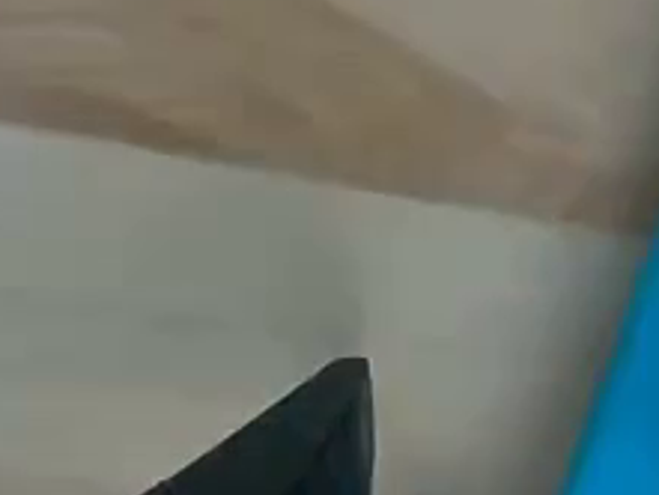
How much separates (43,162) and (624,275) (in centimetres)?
6.3

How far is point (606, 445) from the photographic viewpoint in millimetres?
109

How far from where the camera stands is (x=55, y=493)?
121mm

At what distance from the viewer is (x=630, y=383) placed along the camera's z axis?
0.347 ft

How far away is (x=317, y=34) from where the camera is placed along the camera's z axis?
0.095 meters

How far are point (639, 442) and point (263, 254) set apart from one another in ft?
0.158

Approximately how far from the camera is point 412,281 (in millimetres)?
107

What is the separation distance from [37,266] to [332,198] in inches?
1.23

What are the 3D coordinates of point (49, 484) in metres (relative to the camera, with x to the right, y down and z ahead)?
(-0.032, 0.028, 0.121)

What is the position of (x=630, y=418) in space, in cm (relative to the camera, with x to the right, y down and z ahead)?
(3.5, 2.0, 10.8)

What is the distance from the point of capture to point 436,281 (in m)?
0.107

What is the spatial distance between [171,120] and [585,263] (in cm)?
4.7

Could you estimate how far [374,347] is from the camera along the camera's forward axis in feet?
0.366

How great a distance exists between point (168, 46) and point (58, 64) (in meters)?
0.010

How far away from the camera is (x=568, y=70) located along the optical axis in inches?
3.77

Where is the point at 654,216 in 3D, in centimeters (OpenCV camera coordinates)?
(3.6, -0.4, 10.4)

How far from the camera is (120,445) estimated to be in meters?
0.118
